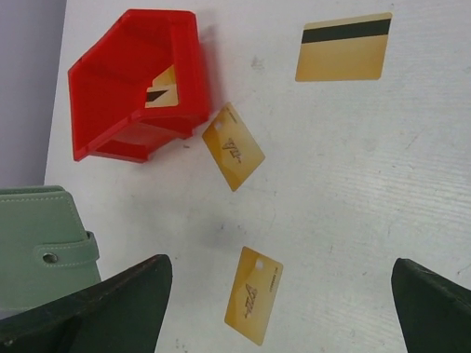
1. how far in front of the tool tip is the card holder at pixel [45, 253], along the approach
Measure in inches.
2.7 in.
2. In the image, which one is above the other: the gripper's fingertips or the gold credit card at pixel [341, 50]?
The gold credit card at pixel [341, 50].
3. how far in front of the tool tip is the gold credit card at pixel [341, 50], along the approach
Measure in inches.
9.1 in.
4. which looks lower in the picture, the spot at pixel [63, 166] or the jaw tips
The jaw tips.
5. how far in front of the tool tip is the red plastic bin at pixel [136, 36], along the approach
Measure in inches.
13.0 in.
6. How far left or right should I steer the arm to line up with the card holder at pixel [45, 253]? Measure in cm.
Left by 17.5 cm.
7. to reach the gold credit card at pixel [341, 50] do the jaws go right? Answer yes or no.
Yes.
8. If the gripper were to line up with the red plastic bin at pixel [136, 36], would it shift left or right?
Left.
